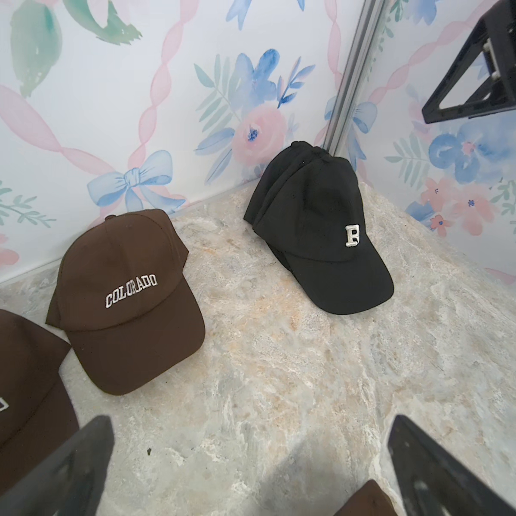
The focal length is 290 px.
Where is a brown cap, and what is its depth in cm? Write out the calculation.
Position in the image: (124, 308)
Opposite edges: (84, 233), (169, 367)
Size in the image = √((169 − 84)² + (367 − 233)²) = 159 px
Actual size ≈ 19.6 cm
Distance = focal length × actual size ÷ size in the image = 290 × 19.6 ÷ 159 = 35.7 cm
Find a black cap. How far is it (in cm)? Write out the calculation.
Position in the image: (311, 226)
Opposite edges: (283, 174), (386, 299)
Size in the image = √((386 − 283)² + (299 − 174)²) = 162 px
Actual size ≈ 25.2 cm
Distance = focal length × actual size ÷ size in the image = 290 × 25.2 ÷ 162 = 45.1 cm
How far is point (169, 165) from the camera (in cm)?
50.9
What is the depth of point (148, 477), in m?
0.303
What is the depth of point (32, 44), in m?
0.312
